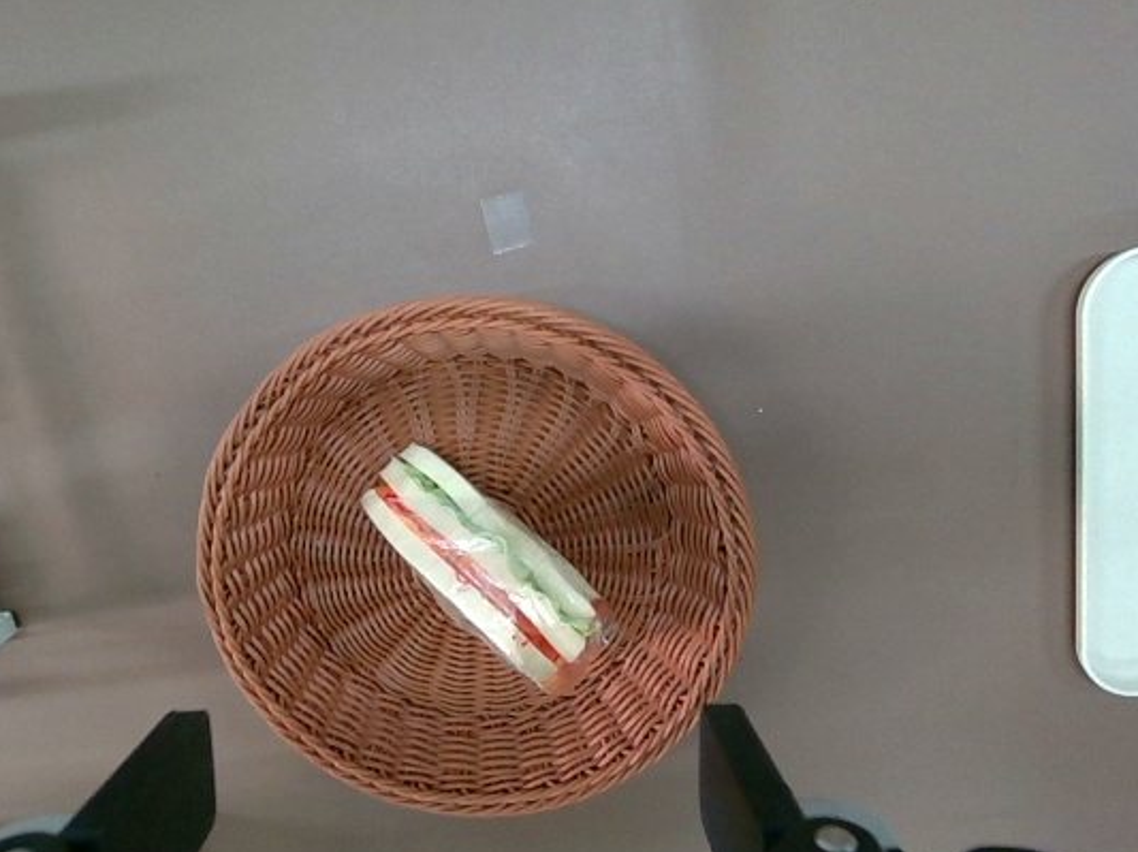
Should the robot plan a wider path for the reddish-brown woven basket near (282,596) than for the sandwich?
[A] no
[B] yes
[B] yes

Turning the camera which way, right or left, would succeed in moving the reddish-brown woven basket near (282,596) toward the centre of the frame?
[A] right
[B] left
[B] left

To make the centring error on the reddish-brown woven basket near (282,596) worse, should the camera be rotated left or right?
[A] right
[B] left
[A] right

